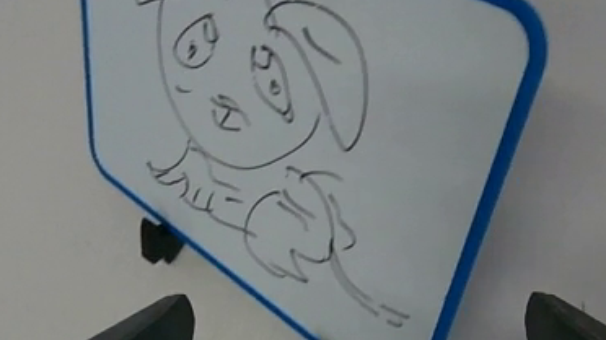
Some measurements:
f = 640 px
How far do I need to slide sideways to line up with the board at (311, 95)?
a: 0.9 inches to the right
b: 0.9 inches to the left
b
The board at (311, 95) — how far ahead of the fingertips along the approach axis?
a: 6.2 inches
b: 8.7 inches
a
